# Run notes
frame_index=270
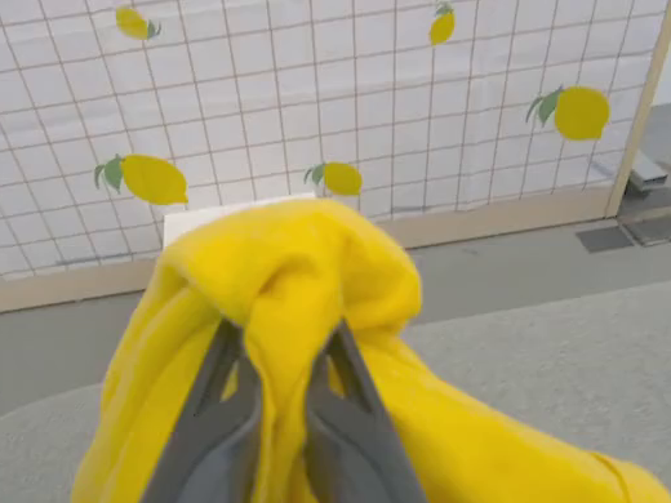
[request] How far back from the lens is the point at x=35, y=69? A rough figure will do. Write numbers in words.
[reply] six hundred eighty-eight millimetres
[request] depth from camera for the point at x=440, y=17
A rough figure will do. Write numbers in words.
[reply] seven hundred sixty-one millimetres
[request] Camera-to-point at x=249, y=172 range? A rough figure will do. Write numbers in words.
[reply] eight hundred forty-two millimetres
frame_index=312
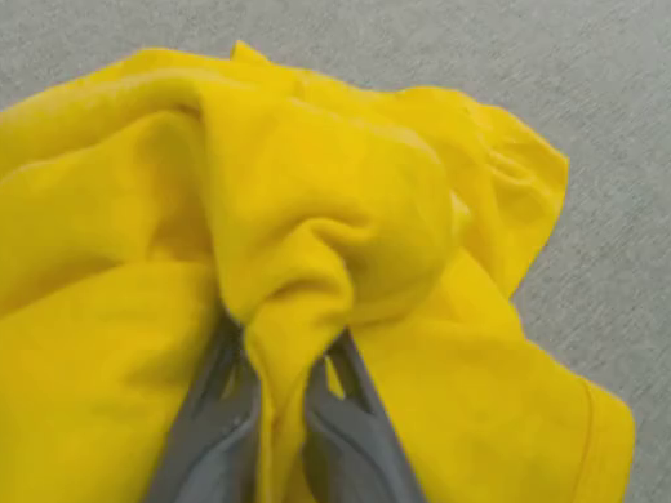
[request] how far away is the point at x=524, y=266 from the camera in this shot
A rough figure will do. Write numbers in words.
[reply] two hundred eleven millimetres
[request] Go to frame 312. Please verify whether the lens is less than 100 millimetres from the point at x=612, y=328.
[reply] no
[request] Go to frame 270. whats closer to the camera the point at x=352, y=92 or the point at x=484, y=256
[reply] the point at x=352, y=92
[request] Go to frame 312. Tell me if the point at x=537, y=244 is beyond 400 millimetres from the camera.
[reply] no
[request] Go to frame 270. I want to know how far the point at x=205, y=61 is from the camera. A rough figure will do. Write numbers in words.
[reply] seven hundred twenty-nine millimetres
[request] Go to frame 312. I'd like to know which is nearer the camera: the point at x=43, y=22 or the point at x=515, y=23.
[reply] the point at x=43, y=22
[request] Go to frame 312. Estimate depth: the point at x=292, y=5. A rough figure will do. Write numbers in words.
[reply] two hundred sixty-nine millimetres
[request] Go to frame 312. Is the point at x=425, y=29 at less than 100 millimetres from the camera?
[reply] no
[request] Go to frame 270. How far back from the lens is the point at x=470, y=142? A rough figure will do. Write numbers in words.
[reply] eight hundred eighty-seven millimetres
